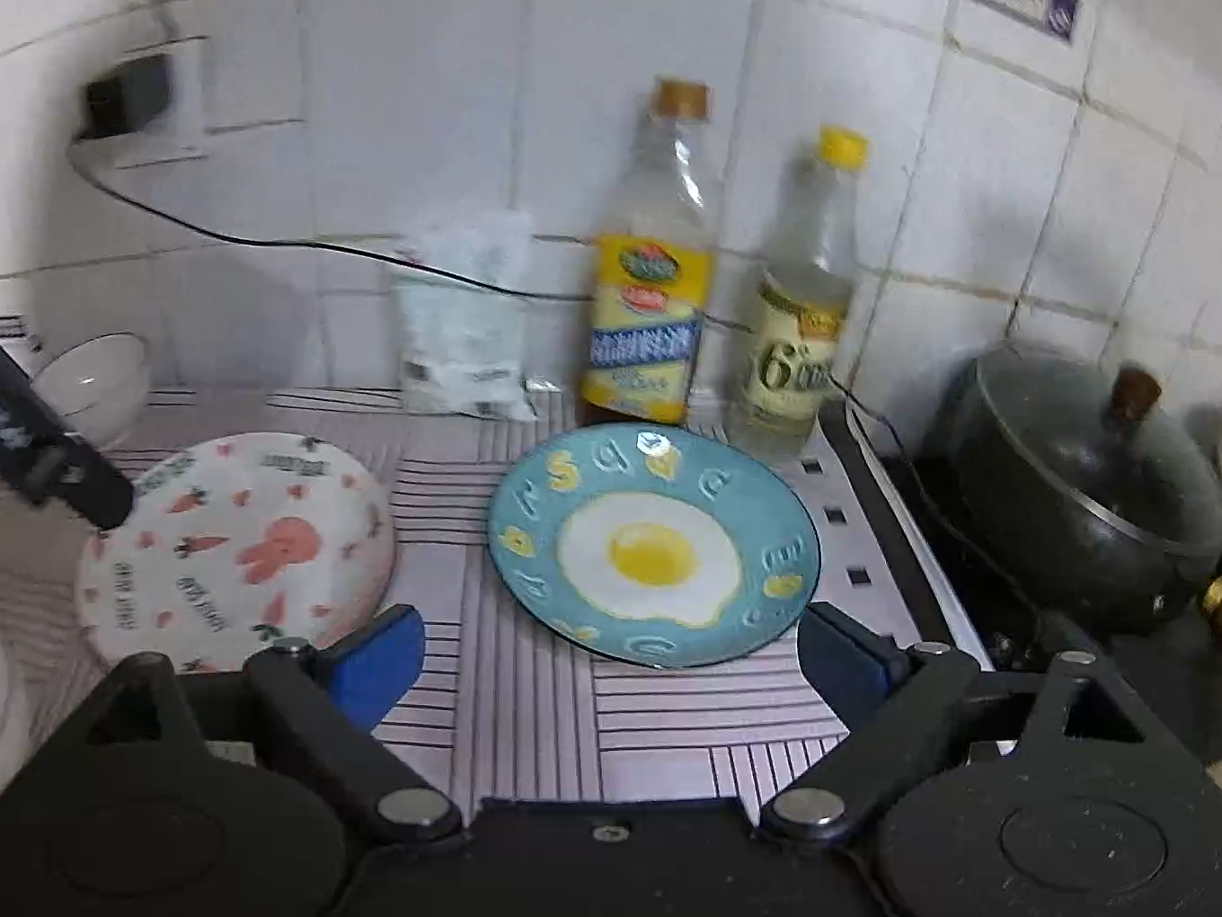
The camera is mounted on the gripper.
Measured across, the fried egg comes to 114 mm.
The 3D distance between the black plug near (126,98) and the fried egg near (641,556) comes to 446 mm.
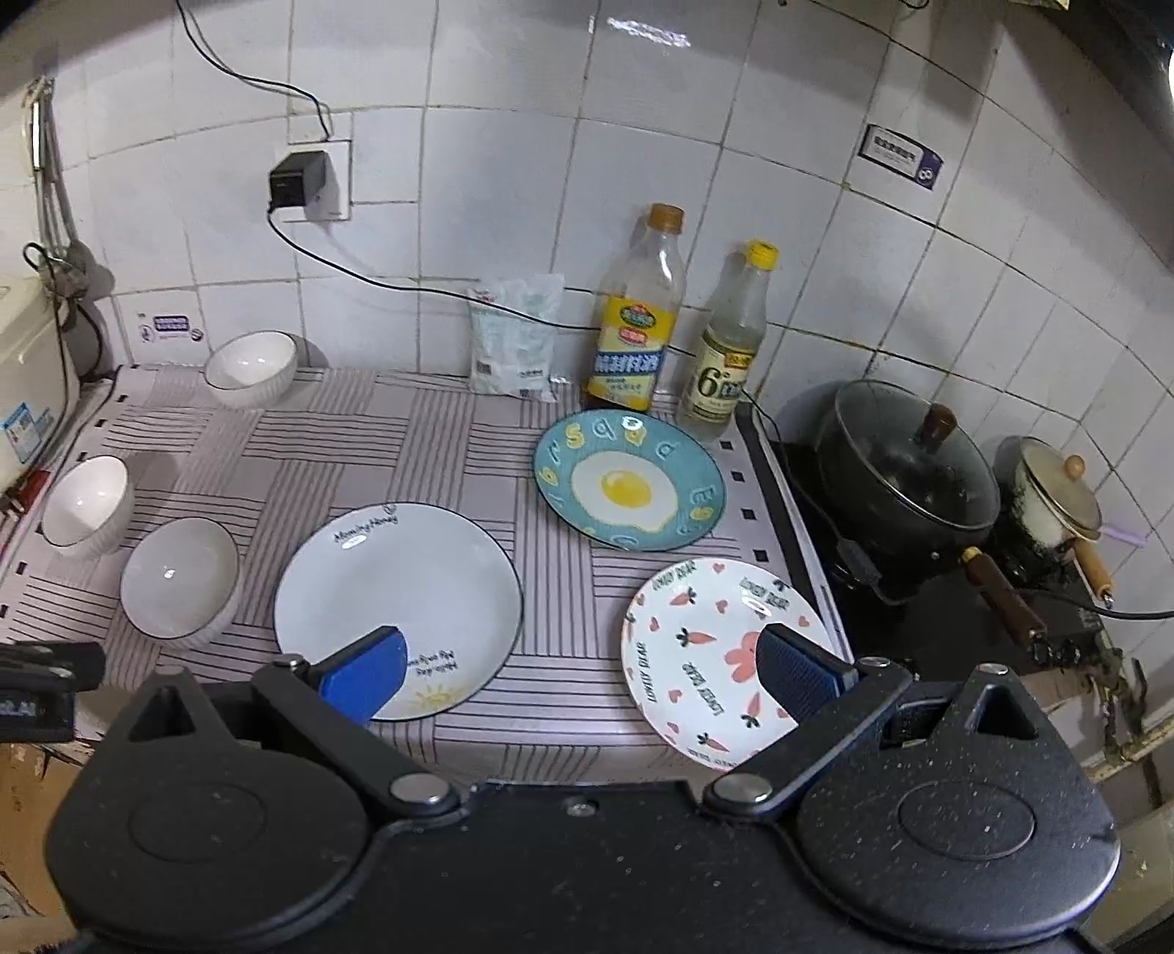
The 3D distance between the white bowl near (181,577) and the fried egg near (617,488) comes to 439 mm.
